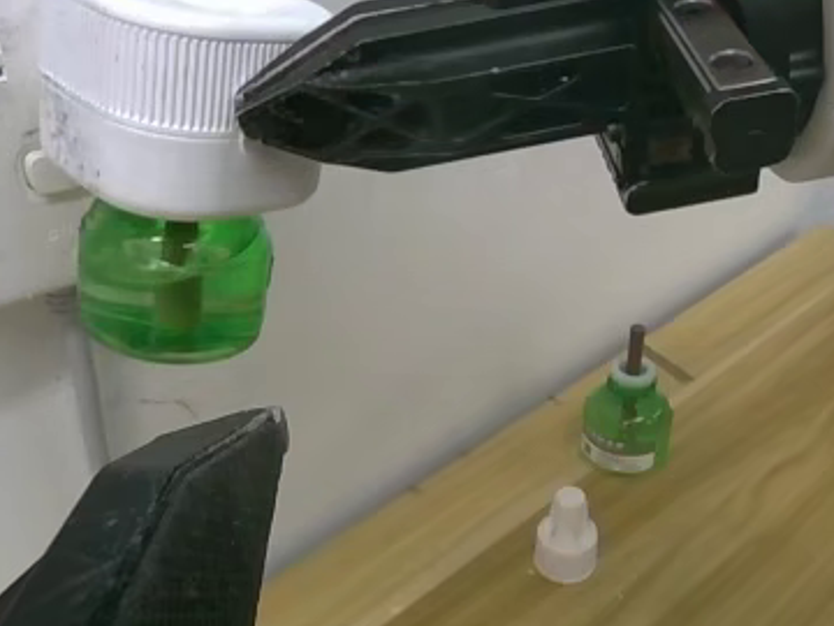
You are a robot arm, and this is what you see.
### How wide is the tiny white screw cap, so I know how far to open the claw? Measure in inches. Round it.
1 in

### What is the Euclidean distance between the bare dark wick stem and the squat translucent green bottle? Measure in inches. Round it.
12 in

### So which is further, the squat translucent green bottle or the tiny white screw cap?
The tiny white screw cap

